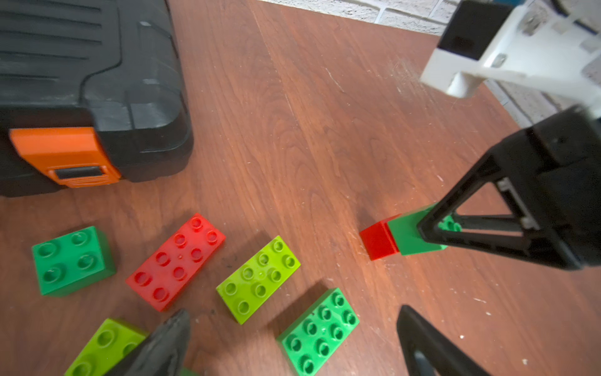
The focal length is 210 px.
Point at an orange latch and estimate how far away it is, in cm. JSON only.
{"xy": [62, 157], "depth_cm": 13.0}
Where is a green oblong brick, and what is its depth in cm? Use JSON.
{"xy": [321, 332], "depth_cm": 17.0}
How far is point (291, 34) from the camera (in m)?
0.364
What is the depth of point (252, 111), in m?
0.265
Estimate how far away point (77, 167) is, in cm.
14.1
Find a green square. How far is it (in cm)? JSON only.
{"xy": [73, 259], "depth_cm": 14.0}
